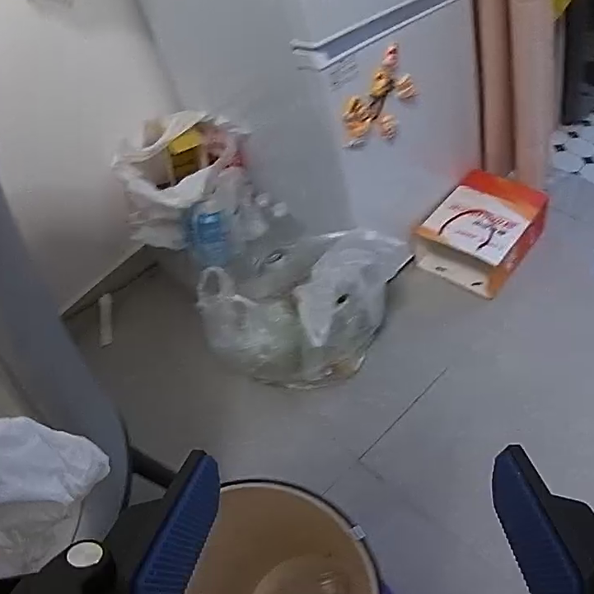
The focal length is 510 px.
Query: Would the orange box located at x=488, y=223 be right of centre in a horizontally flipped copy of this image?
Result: no
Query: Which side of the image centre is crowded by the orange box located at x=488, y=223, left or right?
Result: right
